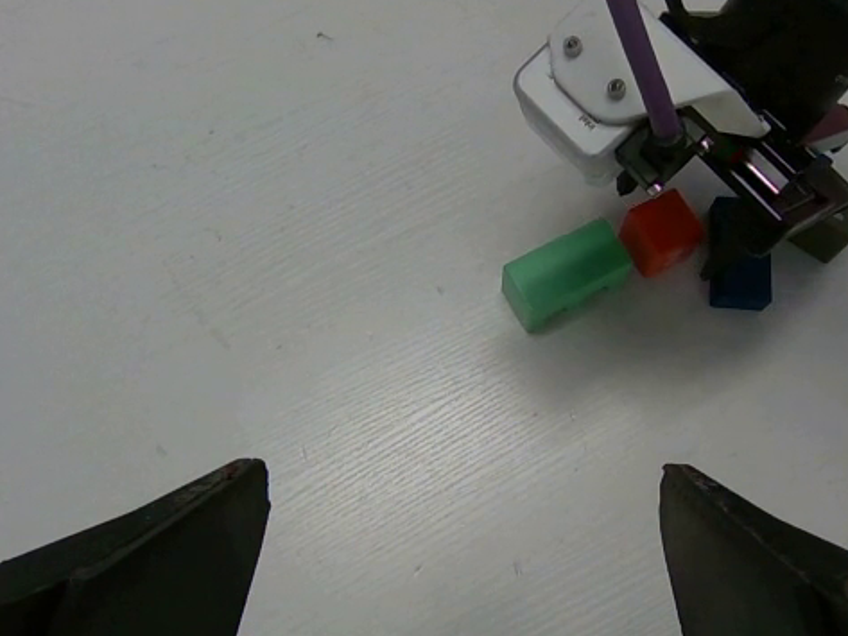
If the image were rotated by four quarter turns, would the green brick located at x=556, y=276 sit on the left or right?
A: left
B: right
B: right

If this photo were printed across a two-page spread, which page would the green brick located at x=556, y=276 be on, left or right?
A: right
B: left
A: right

